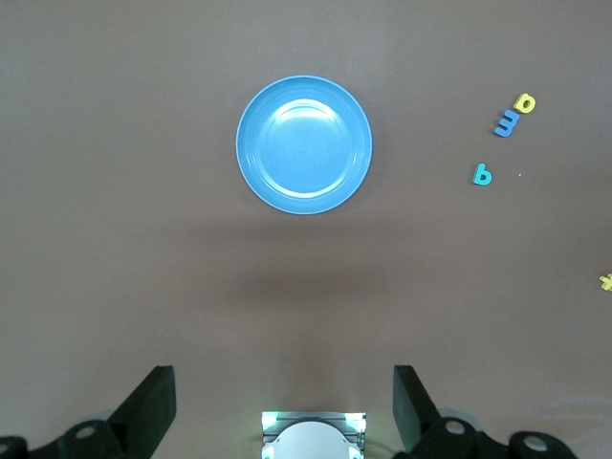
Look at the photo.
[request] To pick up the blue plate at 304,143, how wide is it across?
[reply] 199 millimetres
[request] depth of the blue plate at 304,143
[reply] 553 millimetres
